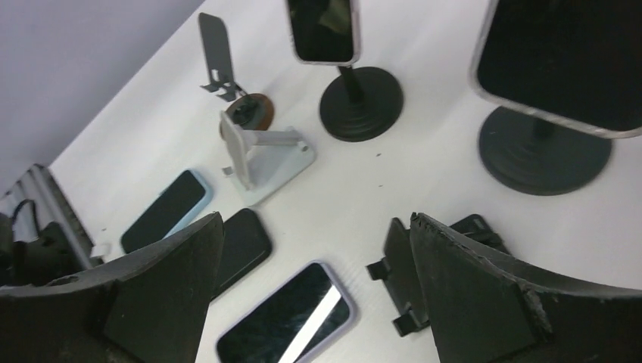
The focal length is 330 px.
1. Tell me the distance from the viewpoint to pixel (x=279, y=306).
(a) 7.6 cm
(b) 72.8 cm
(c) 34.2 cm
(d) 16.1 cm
(c)
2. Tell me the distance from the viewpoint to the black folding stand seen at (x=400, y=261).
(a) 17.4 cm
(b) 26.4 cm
(b)
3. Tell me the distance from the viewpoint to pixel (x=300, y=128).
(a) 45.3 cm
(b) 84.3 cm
(a)
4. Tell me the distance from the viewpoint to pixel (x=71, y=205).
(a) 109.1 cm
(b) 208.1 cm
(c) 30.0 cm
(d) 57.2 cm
(d)
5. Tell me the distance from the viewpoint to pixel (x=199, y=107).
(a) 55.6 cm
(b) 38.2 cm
(a)
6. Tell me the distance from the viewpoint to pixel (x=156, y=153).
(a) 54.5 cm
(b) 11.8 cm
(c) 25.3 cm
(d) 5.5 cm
(a)
